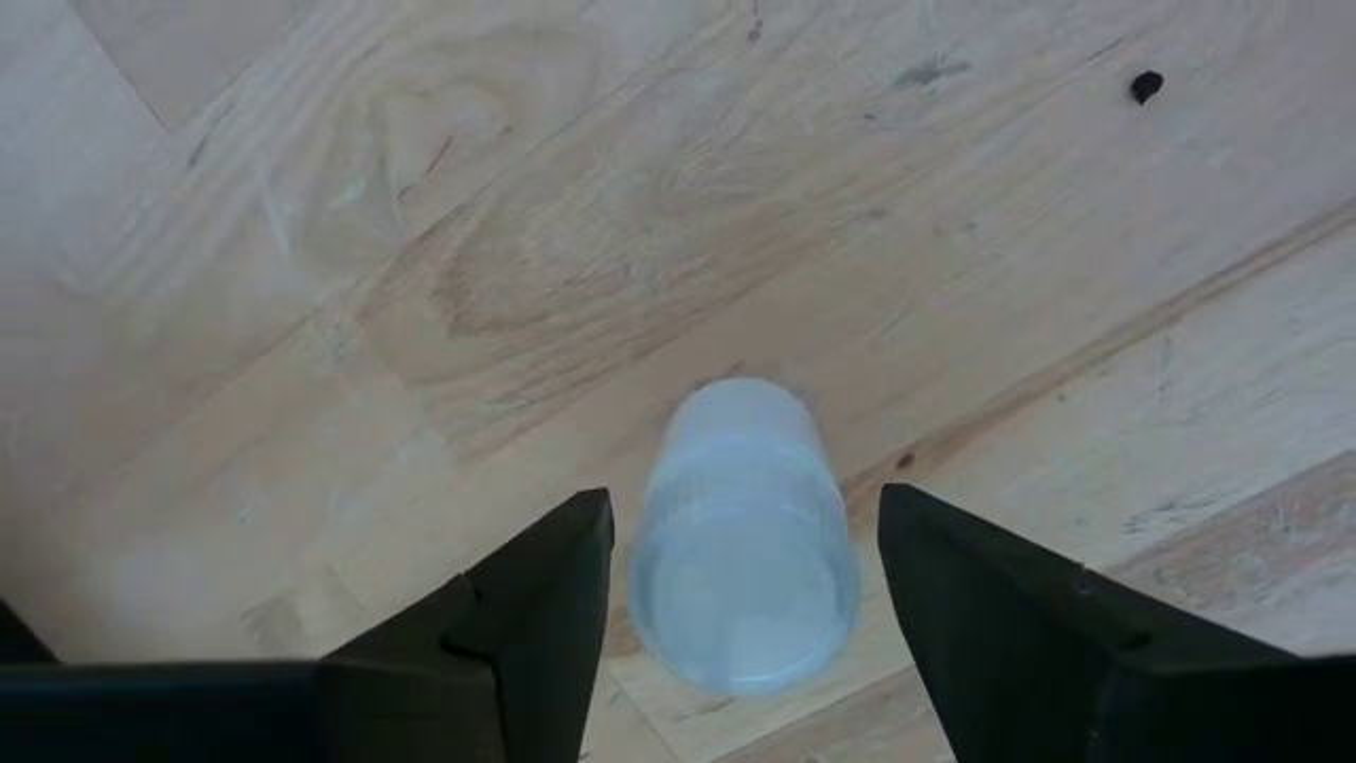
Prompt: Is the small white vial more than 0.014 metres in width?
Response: yes

